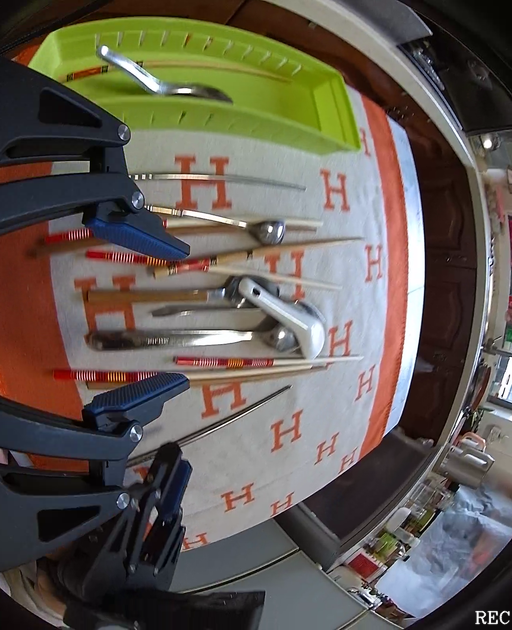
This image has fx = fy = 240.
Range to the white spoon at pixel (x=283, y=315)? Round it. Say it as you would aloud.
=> eight inches
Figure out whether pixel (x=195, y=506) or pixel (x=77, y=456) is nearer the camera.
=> pixel (x=77, y=456)
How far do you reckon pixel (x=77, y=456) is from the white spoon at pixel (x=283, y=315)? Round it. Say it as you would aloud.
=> seven inches
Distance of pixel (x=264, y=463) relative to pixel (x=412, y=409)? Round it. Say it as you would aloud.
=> thirty-seven inches
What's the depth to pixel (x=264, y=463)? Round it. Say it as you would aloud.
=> ten inches
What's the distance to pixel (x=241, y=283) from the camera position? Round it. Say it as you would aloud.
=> seven inches
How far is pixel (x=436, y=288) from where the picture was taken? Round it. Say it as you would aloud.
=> twenty-six inches
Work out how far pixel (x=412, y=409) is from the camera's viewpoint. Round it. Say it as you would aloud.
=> thirty-two inches
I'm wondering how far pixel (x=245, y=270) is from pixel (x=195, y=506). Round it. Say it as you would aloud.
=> eleven inches
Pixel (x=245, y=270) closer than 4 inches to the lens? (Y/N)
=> N
